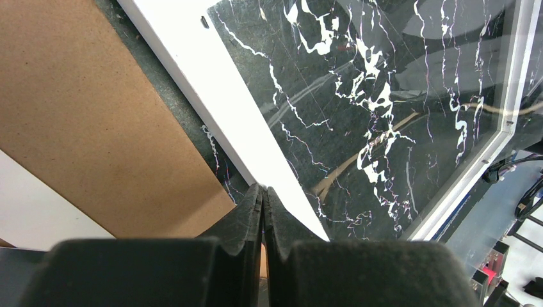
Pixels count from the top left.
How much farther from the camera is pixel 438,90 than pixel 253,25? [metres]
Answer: 0.130 m
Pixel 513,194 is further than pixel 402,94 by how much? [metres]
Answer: 0.411 m
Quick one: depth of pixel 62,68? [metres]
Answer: 0.101 m
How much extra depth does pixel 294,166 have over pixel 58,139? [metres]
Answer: 0.084 m
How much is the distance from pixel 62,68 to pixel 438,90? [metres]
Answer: 0.300 m
